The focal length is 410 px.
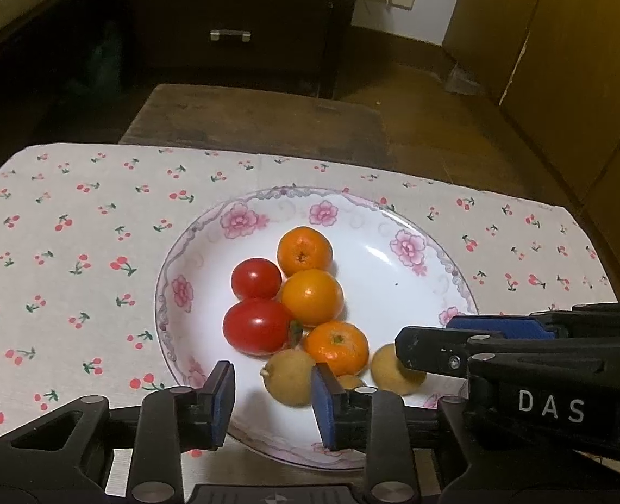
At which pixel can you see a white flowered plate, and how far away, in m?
(413, 249), 0.273 m

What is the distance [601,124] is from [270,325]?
0.845 m

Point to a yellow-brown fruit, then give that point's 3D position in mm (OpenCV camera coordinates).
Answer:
[289, 377], at (-10, 60, 191)

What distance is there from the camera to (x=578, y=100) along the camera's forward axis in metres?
0.721

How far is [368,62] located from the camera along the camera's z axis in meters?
1.307

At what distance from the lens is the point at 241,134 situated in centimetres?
39.9

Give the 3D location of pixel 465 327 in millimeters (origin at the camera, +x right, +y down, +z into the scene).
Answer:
(78, 36, 189)

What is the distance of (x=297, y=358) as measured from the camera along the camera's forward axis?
0.197 metres

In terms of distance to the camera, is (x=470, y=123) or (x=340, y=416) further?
(x=470, y=123)

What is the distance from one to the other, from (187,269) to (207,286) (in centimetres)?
1.6

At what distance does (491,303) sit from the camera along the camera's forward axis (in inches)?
11.30

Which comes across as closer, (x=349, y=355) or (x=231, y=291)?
(x=349, y=355)

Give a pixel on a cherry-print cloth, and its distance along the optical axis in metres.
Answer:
(49,260), 0.238 metres

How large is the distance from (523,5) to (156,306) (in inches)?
45.69

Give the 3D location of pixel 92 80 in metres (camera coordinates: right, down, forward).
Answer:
(-0.465, -0.386, 0.744)

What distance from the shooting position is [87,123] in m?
0.719

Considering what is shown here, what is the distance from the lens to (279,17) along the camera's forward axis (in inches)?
33.15

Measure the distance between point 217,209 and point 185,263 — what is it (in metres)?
0.045

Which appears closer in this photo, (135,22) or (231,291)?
(231,291)

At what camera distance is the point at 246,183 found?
0.322 metres
